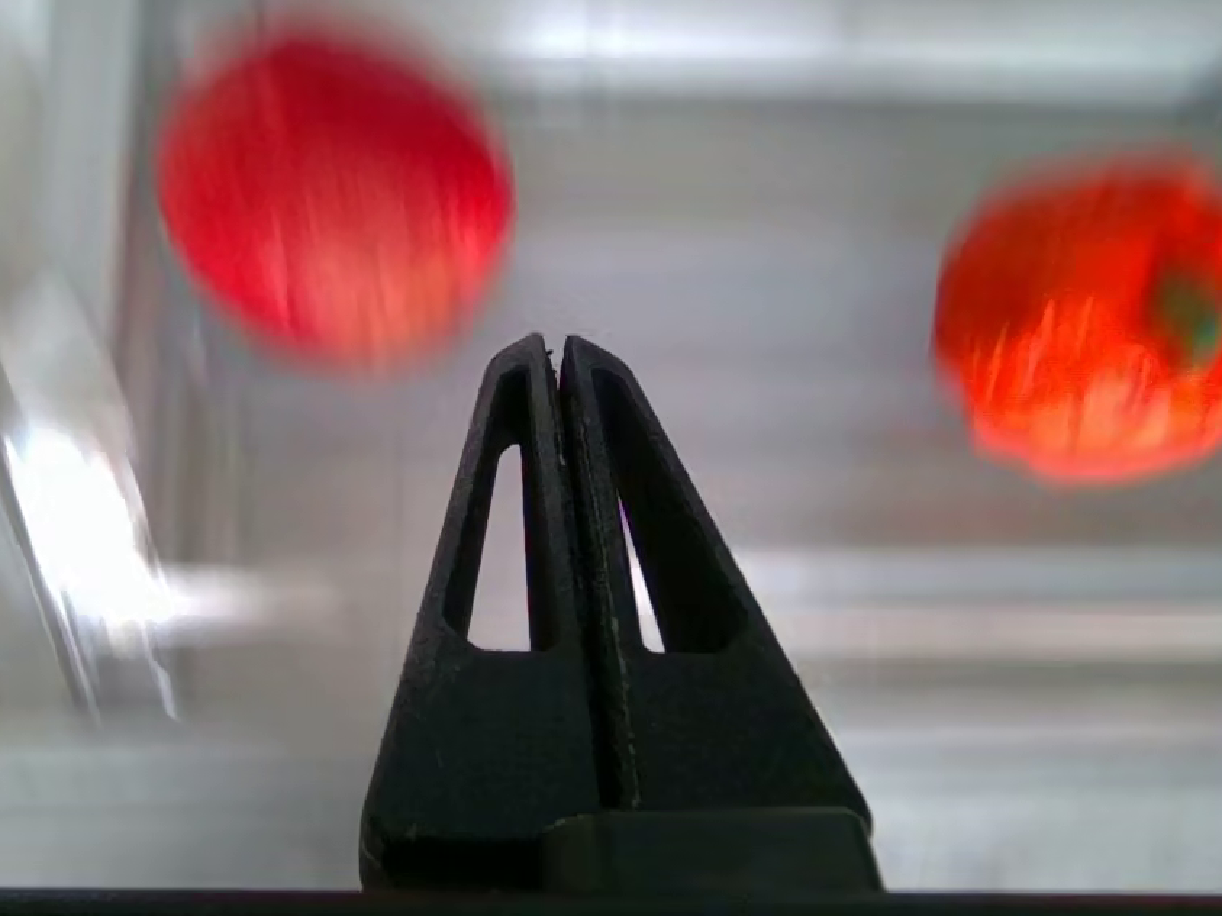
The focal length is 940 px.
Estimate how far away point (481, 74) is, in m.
0.271
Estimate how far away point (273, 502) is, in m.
0.248
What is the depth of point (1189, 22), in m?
0.284
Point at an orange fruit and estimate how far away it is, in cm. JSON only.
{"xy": [1111, 316], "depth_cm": 22.0}
